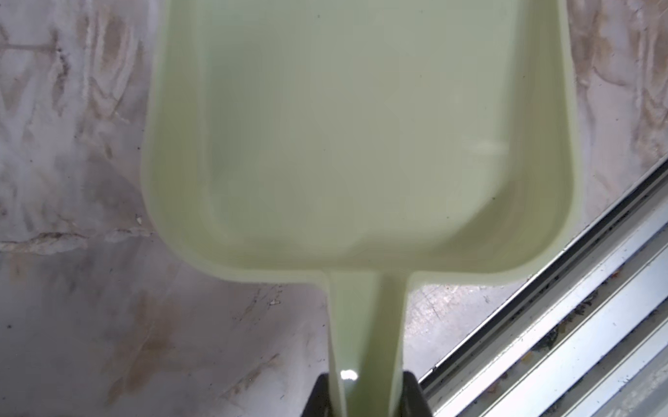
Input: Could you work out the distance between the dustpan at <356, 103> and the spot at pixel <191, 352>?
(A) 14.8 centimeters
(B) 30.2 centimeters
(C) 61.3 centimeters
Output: (A)
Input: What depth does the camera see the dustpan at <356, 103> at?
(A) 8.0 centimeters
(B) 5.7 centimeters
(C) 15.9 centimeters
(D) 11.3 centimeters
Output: (D)
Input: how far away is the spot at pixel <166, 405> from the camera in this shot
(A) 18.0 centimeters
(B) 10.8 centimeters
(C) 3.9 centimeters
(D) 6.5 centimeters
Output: (A)
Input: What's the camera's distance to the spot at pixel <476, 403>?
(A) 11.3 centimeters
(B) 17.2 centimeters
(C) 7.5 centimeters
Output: (B)
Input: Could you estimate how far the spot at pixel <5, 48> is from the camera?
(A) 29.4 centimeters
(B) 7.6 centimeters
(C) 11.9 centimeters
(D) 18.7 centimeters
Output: (D)
